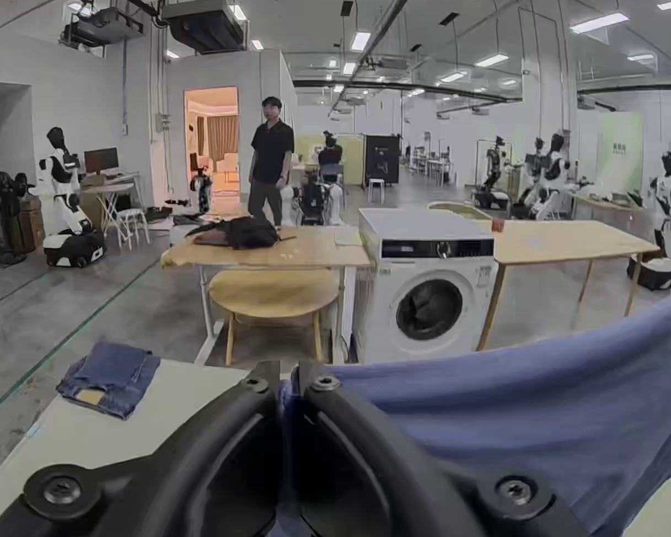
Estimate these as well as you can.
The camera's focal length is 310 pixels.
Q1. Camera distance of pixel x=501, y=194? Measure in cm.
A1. ~599.4 centimeters

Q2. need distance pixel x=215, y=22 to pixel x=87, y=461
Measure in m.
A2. ~5.461 meters

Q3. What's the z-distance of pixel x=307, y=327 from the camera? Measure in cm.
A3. ~218.5 centimeters

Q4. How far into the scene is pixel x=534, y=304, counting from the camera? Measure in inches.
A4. ~103.3 inches

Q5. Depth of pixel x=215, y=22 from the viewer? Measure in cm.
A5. ~360.6 centimeters

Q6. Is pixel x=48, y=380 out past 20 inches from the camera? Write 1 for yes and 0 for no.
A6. 1

